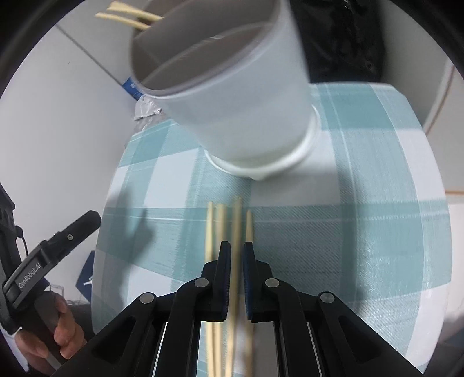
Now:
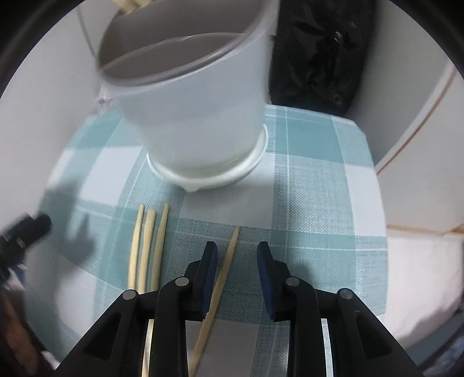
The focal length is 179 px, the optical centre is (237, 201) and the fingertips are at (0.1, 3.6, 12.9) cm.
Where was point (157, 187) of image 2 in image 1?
[223, 182]
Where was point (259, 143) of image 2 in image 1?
[313, 122]
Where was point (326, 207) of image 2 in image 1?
[387, 175]
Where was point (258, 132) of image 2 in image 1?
[309, 113]
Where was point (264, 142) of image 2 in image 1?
[316, 121]
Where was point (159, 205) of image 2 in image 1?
[229, 199]
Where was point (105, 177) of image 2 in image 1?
[167, 183]
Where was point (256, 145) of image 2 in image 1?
[310, 125]
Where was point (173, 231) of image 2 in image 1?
[246, 221]
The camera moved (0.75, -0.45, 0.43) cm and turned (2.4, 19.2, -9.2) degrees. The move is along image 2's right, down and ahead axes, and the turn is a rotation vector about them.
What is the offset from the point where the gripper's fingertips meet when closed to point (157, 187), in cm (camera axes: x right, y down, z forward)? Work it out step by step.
Match in image 1: (223, 182)
Lens distortion: small
Without the rotation = (223, 182) rotated by (-2.4, -19.2, 9.2) degrees = (162, 181)
Shift in y = 181 - 187 = -6 px, too small to triangulate
Depth ~ 15.3 cm
Right of the camera ~ -7.3 cm
Down from the camera ~ -1.3 cm
Offset = (right, down, depth) - fingertips = (-7.3, -1.3, 15.3) - (0.1, 3.6, 12.9) = (-7.4, -4.9, 2.4) cm
Between the fingers? no
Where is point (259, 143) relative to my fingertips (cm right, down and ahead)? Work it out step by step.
Match in image 1: (313, 122)
Lens distortion: too large to triangulate
Depth ~ 15.2 cm
Right of the camera ~ 2.0 cm
Down from the camera ~ -5.2 cm
Offset = (right, down, depth) - fingertips = (2.0, -5.2, 15.2) - (0.1, 3.6, 12.9) = (1.9, -8.8, 2.3) cm
Between the fingers? no
